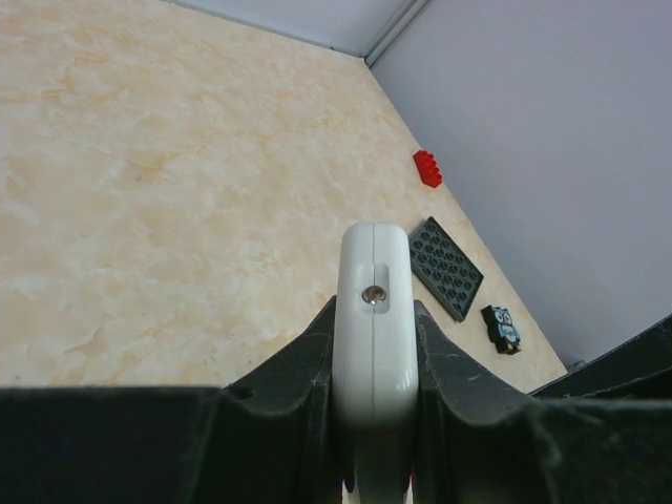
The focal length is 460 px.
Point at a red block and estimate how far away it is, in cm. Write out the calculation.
Pixel: (428, 170)
Edges: (421, 151), (434, 187)
Size in pixels = √((434 − 421)² + (187 − 151)²) = 38 px
Physical size ≈ 6.9 cm
Depth = focal length × physical size ÷ size in pixels = 460 × 6.9 ÷ 38 = 83.5 cm
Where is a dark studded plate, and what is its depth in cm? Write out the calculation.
Pixel: (444, 268)
Edges: (413, 232), (471, 301)
Size in pixels = √((471 − 413)² + (301 − 232)²) = 90 px
Physical size ≈ 13.1 cm
Depth = focal length × physical size ÷ size in pixels = 460 × 13.1 ÷ 90 = 67.0 cm
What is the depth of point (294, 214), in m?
0.511
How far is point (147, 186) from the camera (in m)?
0.399
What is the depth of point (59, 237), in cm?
32.4
